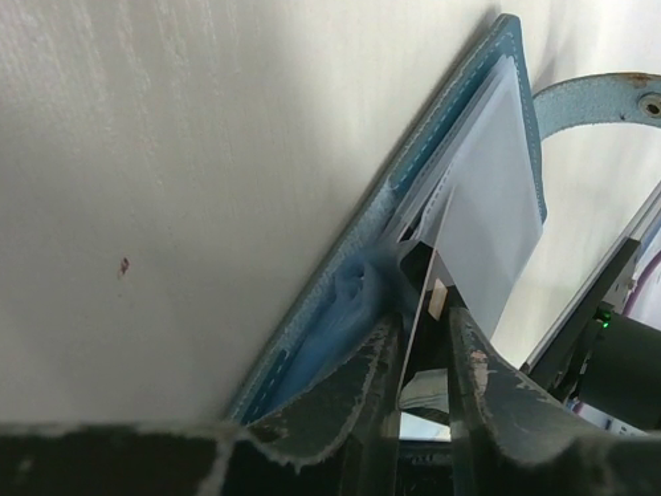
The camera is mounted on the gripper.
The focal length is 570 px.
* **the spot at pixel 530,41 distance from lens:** 0.163 m
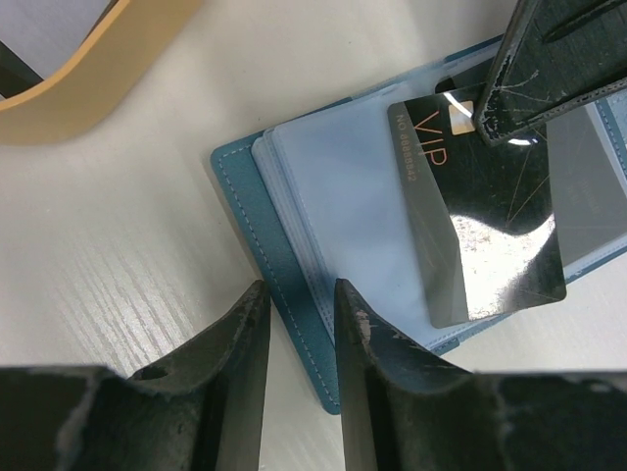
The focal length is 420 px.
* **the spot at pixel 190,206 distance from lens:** 0.150 m
